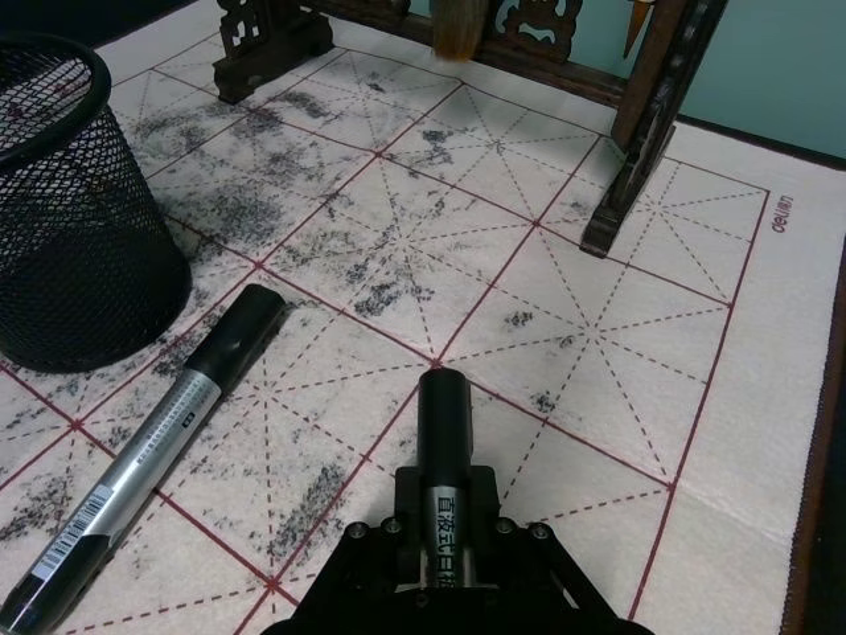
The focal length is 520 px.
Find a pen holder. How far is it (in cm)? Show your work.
Position in the image: (95, 274)
Edge pixels: (95, 54), (95, 367)
Size in the image = 367 - 54 = 313 px
Real size ≈ 11.6 cm
Distance from the camera = focal length · real size / size in the image = 520 · 11.6 / 313 = 19.3 cm
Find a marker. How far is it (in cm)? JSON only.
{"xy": [225, 356], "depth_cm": 19.9}
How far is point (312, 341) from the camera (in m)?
0.221
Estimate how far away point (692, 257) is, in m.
0.254
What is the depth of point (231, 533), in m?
0.173
